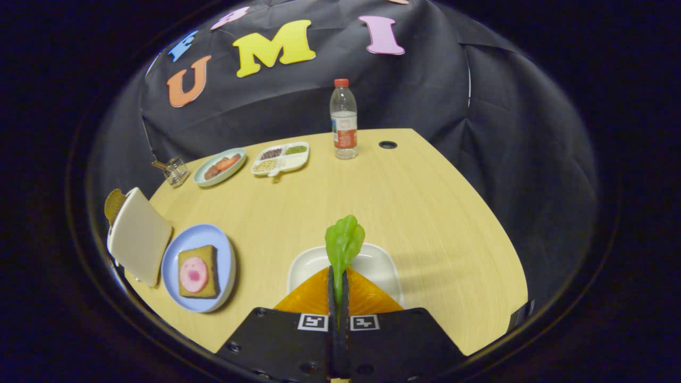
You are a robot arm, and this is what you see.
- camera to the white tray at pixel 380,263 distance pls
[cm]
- 21.1 cm
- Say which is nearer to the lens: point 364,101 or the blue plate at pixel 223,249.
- the blue plate at pixel 223,249
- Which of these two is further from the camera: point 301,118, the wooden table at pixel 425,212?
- point 301,118
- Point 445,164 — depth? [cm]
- 39.4 cm
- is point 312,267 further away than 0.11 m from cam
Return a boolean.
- true
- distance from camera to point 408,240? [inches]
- 9.7 in
